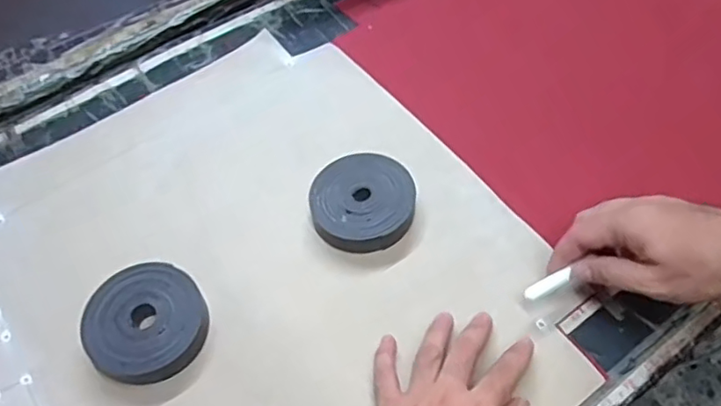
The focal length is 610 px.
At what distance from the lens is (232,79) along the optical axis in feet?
2.254

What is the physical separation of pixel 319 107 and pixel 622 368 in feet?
1.260

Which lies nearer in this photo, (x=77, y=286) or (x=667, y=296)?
(x=667, y=296)

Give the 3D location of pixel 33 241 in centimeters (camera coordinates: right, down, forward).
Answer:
(-30.9, 3.6, 57.5)

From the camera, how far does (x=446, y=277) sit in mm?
544

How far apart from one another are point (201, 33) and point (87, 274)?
13.25 inches

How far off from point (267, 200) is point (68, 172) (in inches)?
8.43

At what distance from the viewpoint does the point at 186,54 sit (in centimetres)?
72.1

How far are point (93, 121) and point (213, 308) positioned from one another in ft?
0.928

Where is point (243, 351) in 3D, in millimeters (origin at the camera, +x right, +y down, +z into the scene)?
(-98, 124, 510)

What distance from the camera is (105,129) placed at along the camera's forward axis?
663 millimetres

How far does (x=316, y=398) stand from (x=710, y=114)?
0.568 m

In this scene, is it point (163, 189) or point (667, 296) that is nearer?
point (667, 296)

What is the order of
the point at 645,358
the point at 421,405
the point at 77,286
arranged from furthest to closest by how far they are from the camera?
the point at 77,286
the point at 645,358
the point at 421,405

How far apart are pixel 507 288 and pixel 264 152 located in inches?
11.03

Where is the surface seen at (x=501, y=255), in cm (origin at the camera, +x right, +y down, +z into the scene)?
(12.7, 4.7, 54.5)

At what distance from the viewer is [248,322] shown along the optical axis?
526 mm

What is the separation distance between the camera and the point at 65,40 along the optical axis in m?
0.706

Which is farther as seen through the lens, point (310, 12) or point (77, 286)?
point (310, 12)

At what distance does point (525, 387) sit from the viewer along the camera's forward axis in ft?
1.570

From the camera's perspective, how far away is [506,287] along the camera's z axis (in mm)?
530

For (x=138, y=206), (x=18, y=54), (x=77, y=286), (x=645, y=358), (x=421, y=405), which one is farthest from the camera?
(x=18, y=54)

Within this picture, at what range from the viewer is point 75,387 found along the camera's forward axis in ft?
1.620
